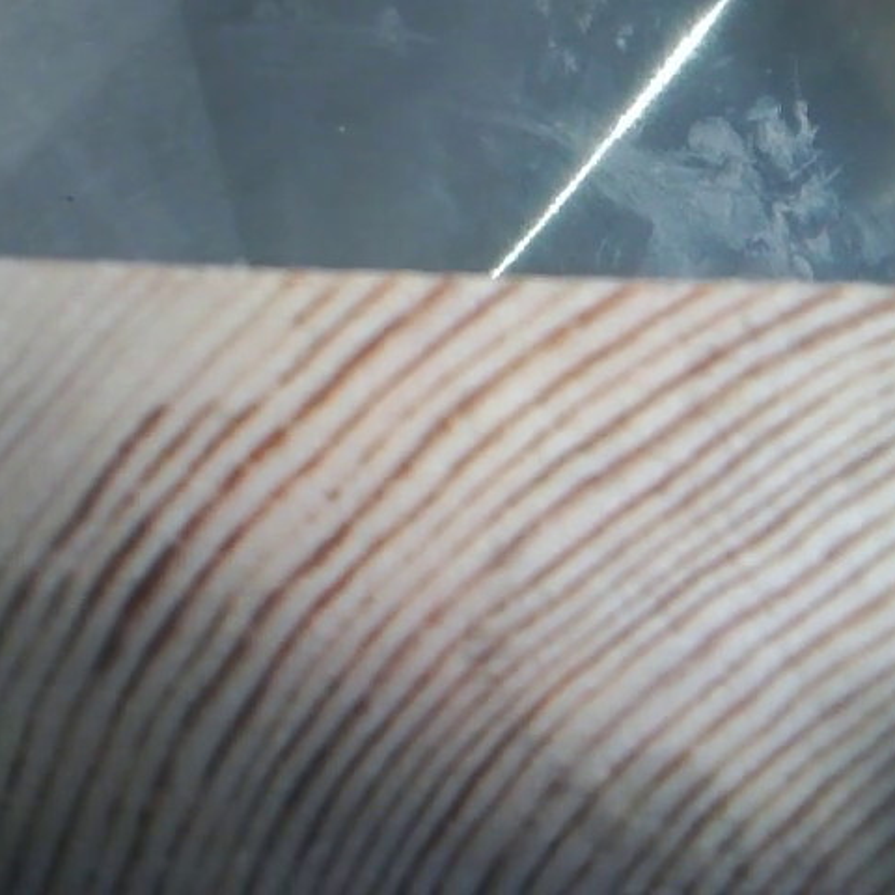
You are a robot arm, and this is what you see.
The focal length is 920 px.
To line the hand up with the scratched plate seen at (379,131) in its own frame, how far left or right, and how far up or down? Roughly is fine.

1cm left, 6cm up

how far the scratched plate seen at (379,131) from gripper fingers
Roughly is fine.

8cm

